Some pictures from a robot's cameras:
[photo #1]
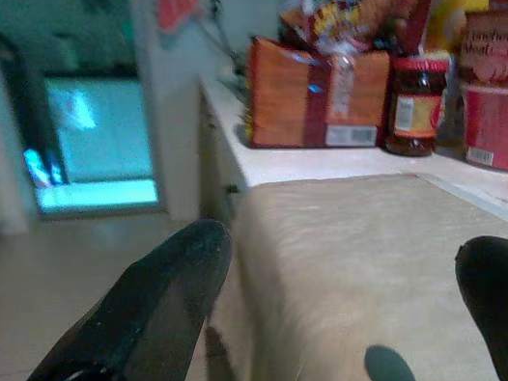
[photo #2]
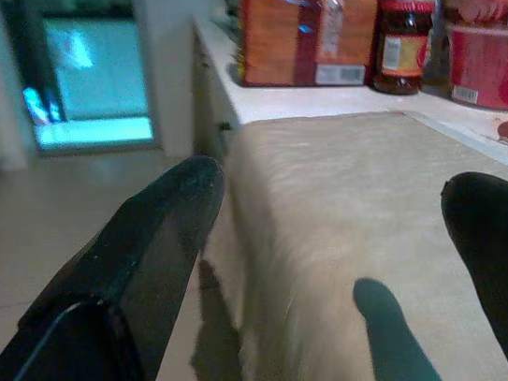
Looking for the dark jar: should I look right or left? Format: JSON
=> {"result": "right"}
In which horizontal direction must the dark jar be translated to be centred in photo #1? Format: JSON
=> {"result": "left"}
